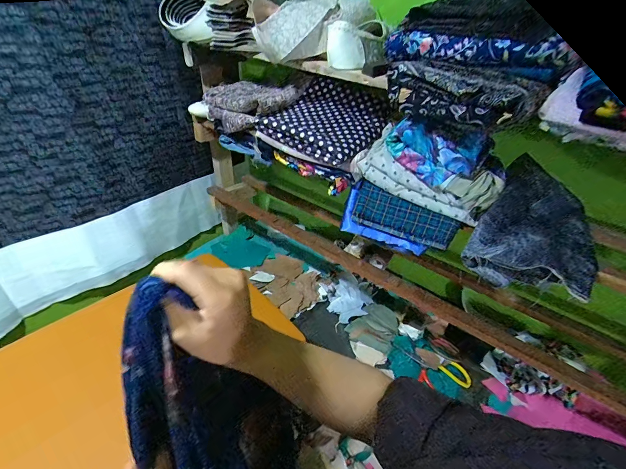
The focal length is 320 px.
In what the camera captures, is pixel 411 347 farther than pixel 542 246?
Yes

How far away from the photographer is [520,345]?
0.658 metres

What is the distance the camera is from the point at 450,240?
2.069 feet

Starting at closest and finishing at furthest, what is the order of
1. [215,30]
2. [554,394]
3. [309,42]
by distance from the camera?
1. [309,42]
2. [215,30]
3. [554,394]

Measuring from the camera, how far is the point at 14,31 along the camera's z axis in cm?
64.8

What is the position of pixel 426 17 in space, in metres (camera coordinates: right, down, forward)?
(0.174, -0.333, 0.496)

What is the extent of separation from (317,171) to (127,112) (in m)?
0.586

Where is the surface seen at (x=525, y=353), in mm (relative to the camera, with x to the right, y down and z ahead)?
(429, 240, 650)

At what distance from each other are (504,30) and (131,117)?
90.7cm

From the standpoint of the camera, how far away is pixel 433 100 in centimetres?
52.0

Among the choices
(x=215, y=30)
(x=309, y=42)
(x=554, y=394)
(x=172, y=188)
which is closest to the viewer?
(x=309, y=42)

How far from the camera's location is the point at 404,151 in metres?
0.621

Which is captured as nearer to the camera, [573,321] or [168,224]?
[573,321]

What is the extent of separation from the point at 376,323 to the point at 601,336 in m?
0.513

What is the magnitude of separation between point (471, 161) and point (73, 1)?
2.961ft

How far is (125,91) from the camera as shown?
87.3 centimetres

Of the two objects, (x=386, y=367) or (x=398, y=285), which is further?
(x=386, y=367)

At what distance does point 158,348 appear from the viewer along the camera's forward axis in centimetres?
26.7

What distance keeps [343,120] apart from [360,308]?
1.866 ft

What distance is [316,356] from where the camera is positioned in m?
0.341

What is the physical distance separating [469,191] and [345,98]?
385 mm

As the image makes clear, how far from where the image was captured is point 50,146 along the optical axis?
793mm

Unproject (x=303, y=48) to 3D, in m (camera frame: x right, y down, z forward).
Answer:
(-0.019, -0.380, 0.661)
